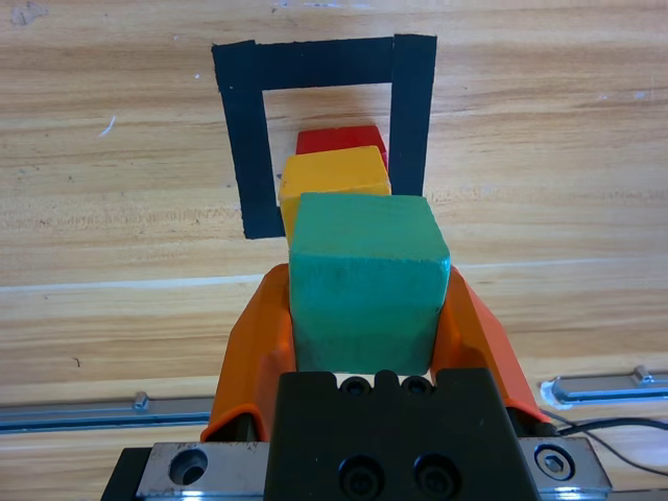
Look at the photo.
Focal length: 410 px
Input: From this vantage point, how far off is the green cube at column 367, row 283? Answer in meters. A rough figure will do. Number only.
Output: 0.11
Input: Can you tell how far point column 373, row 216 is from the camera? Answer in meters. A rough figure will do. Number only.
Output: 0.12
Input: I need to know: is the red cube at column 340, row 140 over 0.3 m from the camera? Yes or no?
Output: No.
Input: Estimate the depth separation of point column 576, row 308 relative to the yellow cube at column 334, row 180. Answer in meters. A rough figure will do. Number only.
Output: 0.14
